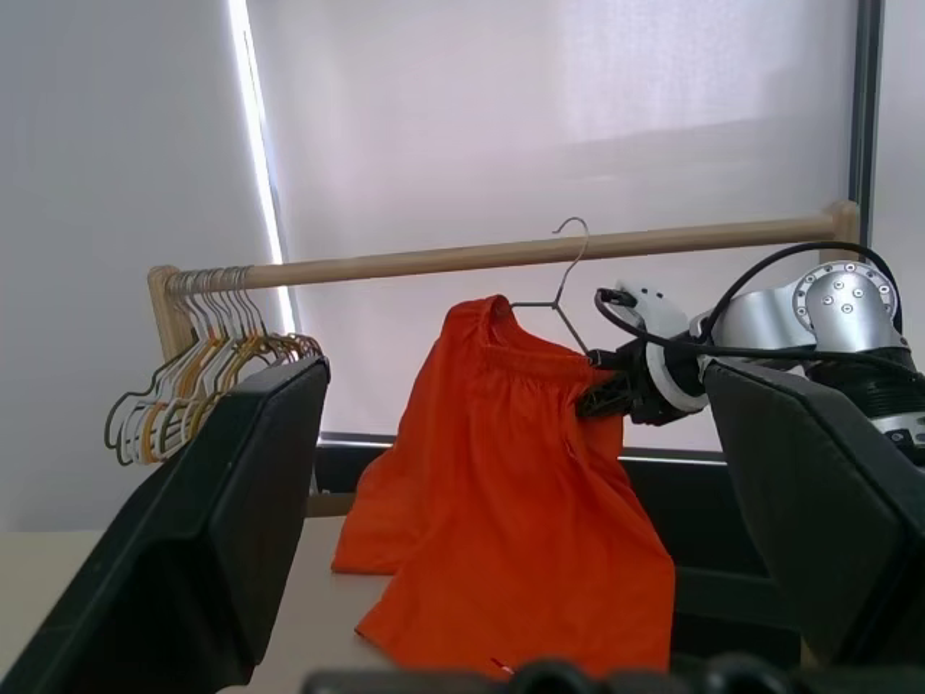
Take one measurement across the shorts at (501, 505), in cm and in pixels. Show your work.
Real size ~ 37.8 cm
Opposite edges: (499, 295), (504, 667)
Size in the image = sqrt((504 - 499)**2 + (667 - 295)**2) = 372 px
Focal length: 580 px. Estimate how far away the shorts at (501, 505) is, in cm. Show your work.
Distance from the camera = focal length * real size / size in the image = 580 * 37.8 / 372 = 58.9 cm
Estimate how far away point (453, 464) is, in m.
0.638
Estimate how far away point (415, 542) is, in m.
0.614
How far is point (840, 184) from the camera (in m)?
0.893
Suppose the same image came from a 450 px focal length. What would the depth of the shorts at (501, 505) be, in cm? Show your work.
Distance from the camera = focal length * real size / size in the image = 450 * 37.8 / 372 = 45.7 cm
